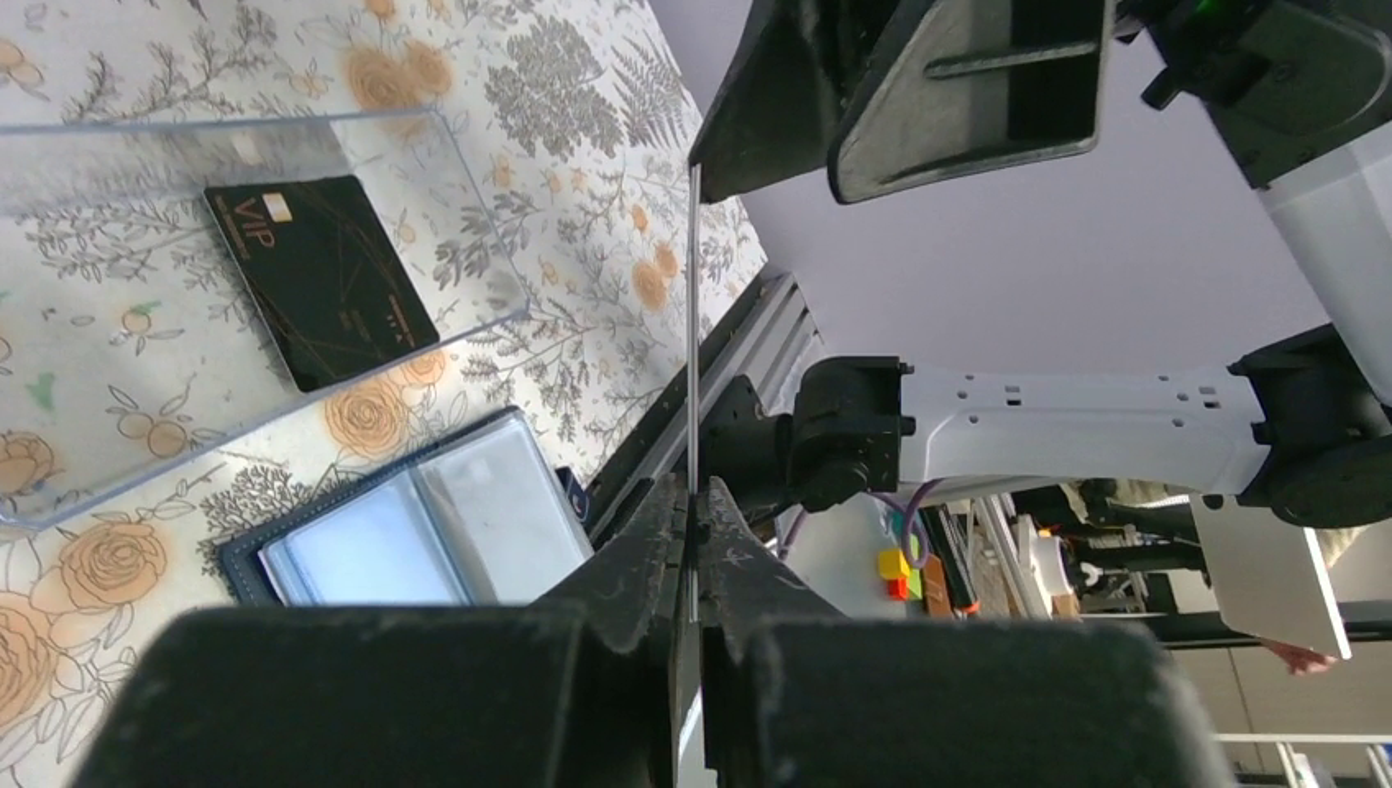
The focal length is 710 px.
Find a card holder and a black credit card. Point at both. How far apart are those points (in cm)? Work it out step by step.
Card holder: at (452, 532), depth ≈ 31.5 cm
Black credit card: at (302, 230), depth ≈ 29.5 cm
Difference across the image ≈ 14.2 cm
Depth difference = 31.5 − 29.5 = 2.0 cm
Total distance = √(difference across the image² + depth difference²) = √(14.2² + 2.0²) = 14.3 cm
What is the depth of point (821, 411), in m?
0.448
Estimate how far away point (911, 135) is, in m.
0.157
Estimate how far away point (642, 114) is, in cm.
58.6
